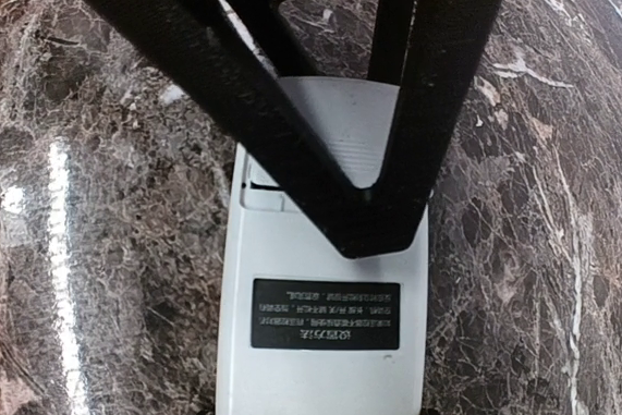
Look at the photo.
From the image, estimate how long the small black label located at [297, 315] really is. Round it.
approximately 4 centimetres
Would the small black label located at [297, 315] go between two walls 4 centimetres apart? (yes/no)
yes
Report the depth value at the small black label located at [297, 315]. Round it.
approximately 9 centimetres
